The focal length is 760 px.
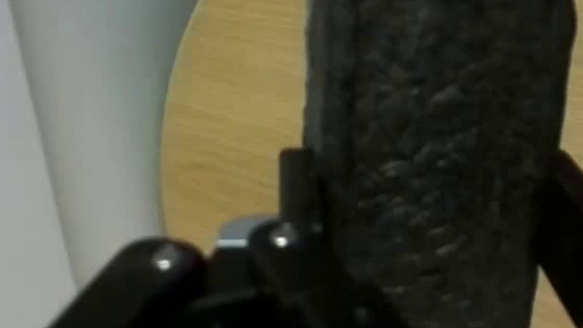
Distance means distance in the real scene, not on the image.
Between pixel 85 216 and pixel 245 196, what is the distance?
13.1cm

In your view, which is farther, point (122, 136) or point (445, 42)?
point (122, 136)

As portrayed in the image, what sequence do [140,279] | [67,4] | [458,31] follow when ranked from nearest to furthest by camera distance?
[140,279], [458,31], [67,4]

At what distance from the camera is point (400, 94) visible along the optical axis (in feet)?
0.477

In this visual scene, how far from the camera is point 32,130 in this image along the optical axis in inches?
21.80

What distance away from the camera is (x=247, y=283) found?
122 millimetres

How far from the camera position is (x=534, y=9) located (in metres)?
0.142

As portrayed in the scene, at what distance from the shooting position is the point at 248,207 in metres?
0.646

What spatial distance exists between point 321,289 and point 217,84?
50.8 centimetres

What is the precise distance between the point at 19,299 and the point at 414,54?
19.75 inches

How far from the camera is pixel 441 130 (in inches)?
5.84

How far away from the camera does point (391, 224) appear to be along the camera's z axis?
0.503 feet

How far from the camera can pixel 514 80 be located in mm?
146

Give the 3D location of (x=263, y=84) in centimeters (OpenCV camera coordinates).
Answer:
(-2.1, -6.1, 58.5)

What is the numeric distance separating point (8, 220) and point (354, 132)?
460mm

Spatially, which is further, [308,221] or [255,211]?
[255,211]

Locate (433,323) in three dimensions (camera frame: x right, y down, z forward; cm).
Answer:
(2.9, 3.3, 16.1)

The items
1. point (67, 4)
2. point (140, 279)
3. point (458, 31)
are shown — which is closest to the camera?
point (140, 279)

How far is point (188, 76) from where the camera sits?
61.2cm

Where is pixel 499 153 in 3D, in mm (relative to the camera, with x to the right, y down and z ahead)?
(41, -2, 150)

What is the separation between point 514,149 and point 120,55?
0.521 meters

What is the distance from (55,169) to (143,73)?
4.95 inches
